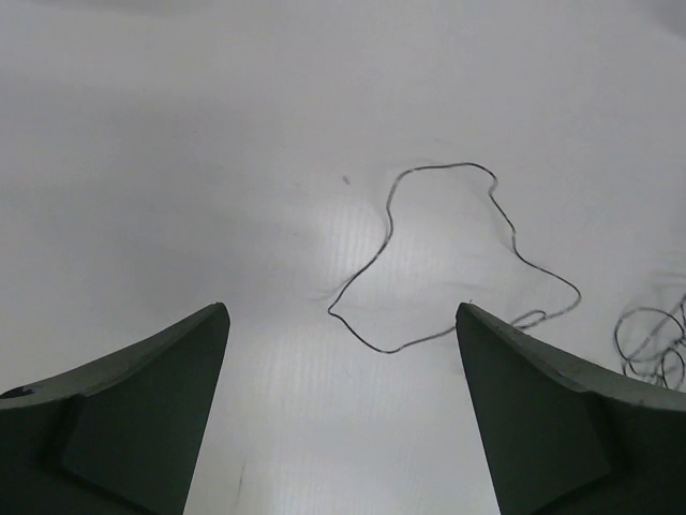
| which nearer pixel (578, 435) or pixel (46, 132) | Pixel (578, 435) |
| pixel (402, 281) camera depth | 304 mm |
| front-most of pixel (470, 329), pixel (58, 135) | Pixel (470, 329) |
| distance camera to pixel (57, 178) | 253 mm |
| range pixel (328, 234) to pixel (470, 329) | 168 mm |
| pixel (328, 234) observed depth | 289 mm |
